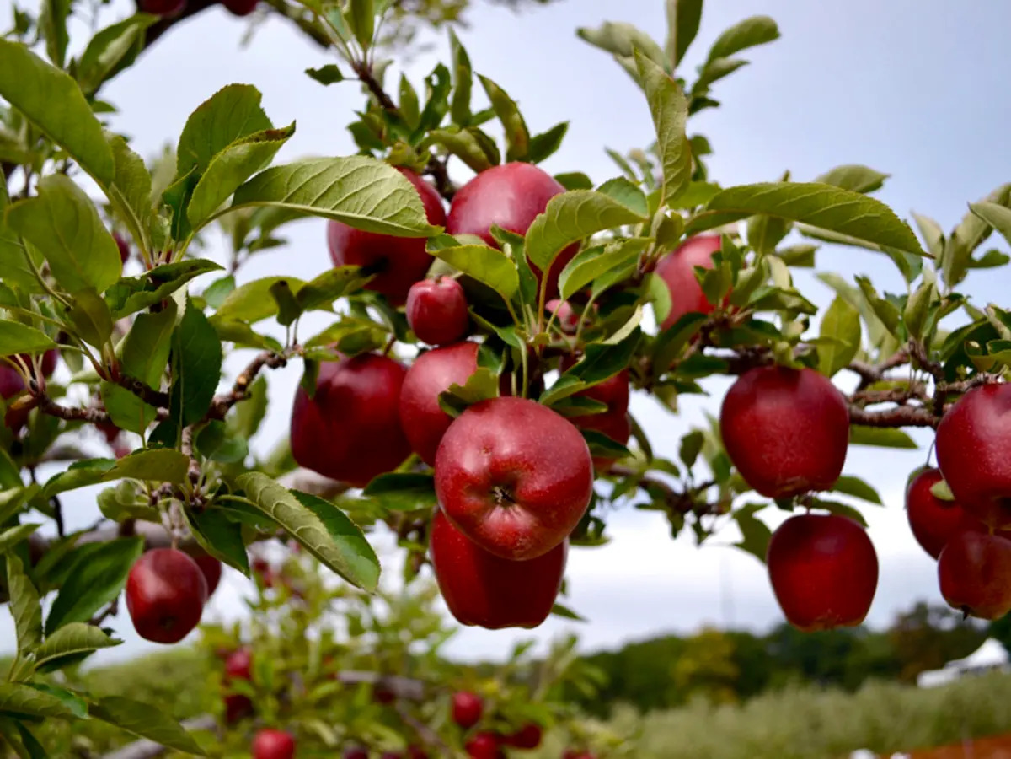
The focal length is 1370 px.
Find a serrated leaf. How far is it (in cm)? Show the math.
Pixel: (315, 528)
Endpoints: (239, 475), (378, 576)
Size in pixels = √((378 − 239)² + (576 − 475)²) = 172 px
True size ≈ 7.8 cm
Distance from the camera = focal length × true size / size in pixels = 1370 × 7.8 / 172 = 62.1 cm
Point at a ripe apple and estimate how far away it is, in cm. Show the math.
Pixel: (514, 476)
Endpoints: (465, 410), (560, 541)
Size in pixels = √((560 − 465)² + (541 − 410)²) = 162 px
True size ≈ 7.4 cm
Distance from the camera = focal length × true size / size in pixels = 1370 × 7.4 / 162 = 62.6 cm
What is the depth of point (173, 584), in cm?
79.4
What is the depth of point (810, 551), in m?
0.79
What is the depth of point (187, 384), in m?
0.68
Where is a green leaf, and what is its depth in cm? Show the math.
Pixel: (821, 211)
Endpoints: (722, 191), (914, 234)
Size in pixels = √((914 − 722)² + (234 − 191)²) = 197 px
True size ≈ 9.4 cm
Distance from the camera = focal length × true size / size in pixels = 1370 × 9.4 / 197 = 65.4 cm
